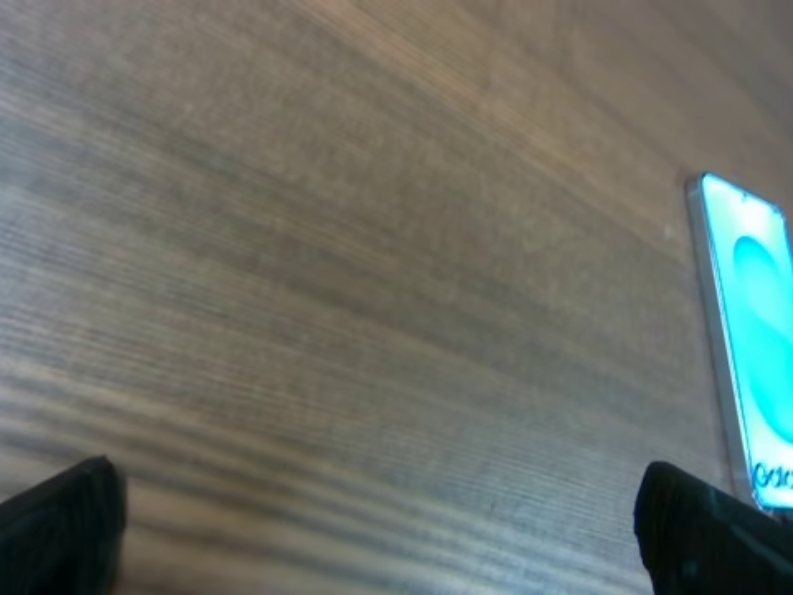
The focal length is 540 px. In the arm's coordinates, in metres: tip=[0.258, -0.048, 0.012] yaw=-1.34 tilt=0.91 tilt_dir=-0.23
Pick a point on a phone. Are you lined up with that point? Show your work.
Phone: pixel (787, 465)
Where the gripper would land if it went straight down: (313, 486)
Error right in the picture ≈ 0.198 m
Error up in the picture ≈ 0.007 m
Picture right, in the arm's axes = (cos(yaw), sin(yaw)) = (cos(-1.34), sin(-1.34)) = (0.229, -0.973)
Picture up, in the arm's axes = (-sin(yaw), cos(yaw)) = (0.973, 0.229)
Move = error right * picture right + error up * picture up = 0.198 * (0.229, -0.973) + 0.007 * (0.973, 0.229) = (0.052, -0.191) m
Target = tip + move = (0.258, -0.048) + (0.052, -0.191) = (0.310, -0.239) m
Length of the move = sqrt(0.052^2 + (-0.191)^2) = 0.198 m
Lined up (within 0.02 m)? 0.198 >= 0.02, so no
